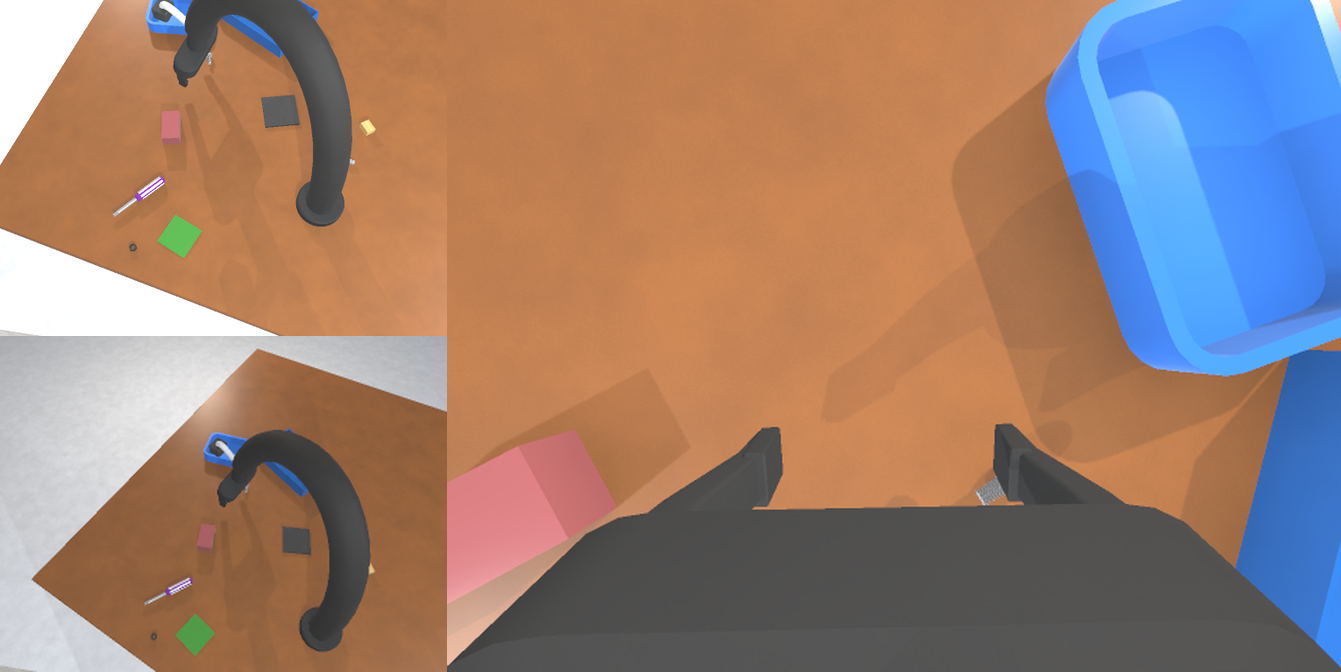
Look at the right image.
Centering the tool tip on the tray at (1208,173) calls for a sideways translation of 139 mm right.
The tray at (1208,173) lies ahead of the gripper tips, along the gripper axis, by 46 mm.
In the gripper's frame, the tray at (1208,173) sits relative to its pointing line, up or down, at 103 mm up.
